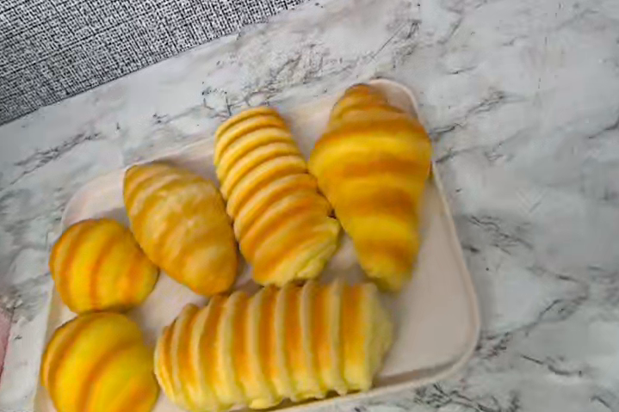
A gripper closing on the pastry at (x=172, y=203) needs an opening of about seven centimetres.
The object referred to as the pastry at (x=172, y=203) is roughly ten centimetres long.
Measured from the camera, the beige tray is thirty-five centimetres away.
